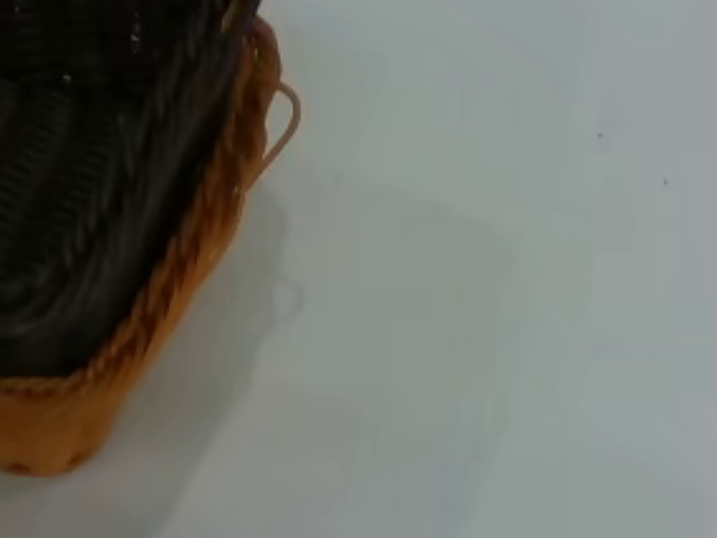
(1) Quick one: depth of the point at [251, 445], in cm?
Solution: I'd say 56.4 cm.
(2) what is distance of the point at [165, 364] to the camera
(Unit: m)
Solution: Its depth is about 0.587 m.
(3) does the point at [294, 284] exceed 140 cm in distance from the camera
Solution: No
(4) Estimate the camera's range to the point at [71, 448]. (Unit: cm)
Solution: It's roughly 52.8 cm from the lens.
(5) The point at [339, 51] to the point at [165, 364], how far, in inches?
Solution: Close to 7.8 in.
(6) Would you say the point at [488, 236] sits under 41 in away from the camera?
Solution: Yes
